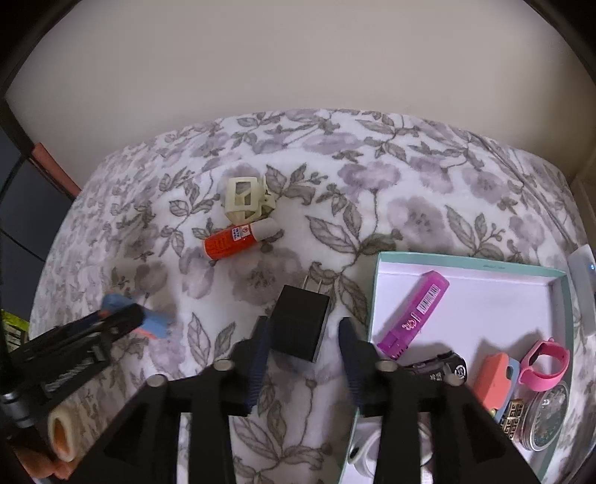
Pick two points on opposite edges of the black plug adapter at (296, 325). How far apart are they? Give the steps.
Physical span ≈ 5.0 cm
Edge pixels: (288, 355), (306, 289)
Span in pixels = √((306 - 288)² + (355 - 289)²) = 68 px
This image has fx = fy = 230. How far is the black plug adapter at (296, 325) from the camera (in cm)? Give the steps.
Depth = focal length × physical span / span in pixels = 230 × 5.0 / 68 = 16.9 cm
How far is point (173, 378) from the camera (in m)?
0.181
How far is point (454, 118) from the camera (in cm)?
25.6
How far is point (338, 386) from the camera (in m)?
0.158
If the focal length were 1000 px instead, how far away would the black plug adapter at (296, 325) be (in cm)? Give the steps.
Depth = focal length × physical span / span in pixels = 1000 × 5.0 / 68 = 73.5 cm
